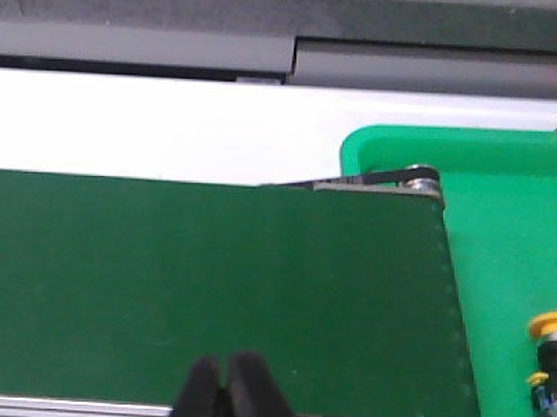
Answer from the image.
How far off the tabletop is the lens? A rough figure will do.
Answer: The camera is at 373 mm.
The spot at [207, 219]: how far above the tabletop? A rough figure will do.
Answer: It's 68 mm up.
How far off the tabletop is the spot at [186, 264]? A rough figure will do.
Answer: It's 68 mm up.
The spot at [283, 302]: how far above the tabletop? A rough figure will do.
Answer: Its height is 68 mm.
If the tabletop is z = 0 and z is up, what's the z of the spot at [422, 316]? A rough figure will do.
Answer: Its height is 69 mm.
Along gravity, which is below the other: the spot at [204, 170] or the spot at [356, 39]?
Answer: The spot at [204, 170] is lower.
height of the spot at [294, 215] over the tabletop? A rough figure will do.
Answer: Its height is 68 mm.
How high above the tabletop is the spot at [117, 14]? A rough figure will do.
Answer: Its height is 63 mm.
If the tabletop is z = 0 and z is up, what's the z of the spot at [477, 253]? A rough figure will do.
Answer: It's 0 mm up.
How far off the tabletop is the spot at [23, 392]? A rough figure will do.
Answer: It's 67 mm up.
